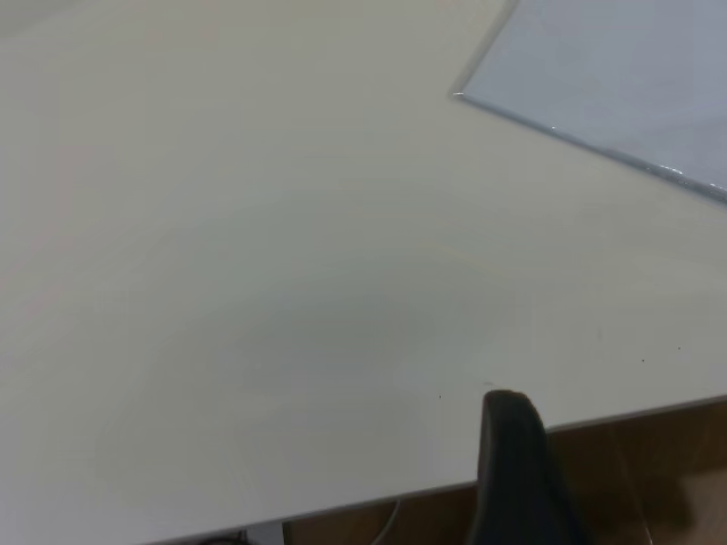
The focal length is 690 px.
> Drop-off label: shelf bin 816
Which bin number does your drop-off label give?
The label gives bin 816.
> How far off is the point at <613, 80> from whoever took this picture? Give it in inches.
22
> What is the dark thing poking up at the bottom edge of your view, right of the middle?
It looks like a black finger of my own gripper.
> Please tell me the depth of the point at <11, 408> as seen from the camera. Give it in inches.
20
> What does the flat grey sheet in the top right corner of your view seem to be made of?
It seems to be made of smooth, shiny plastic.
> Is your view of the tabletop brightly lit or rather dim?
It is rather dim, with a soft shadow across the middle of the tabletop.
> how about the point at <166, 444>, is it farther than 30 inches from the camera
no
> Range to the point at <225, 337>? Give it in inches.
20
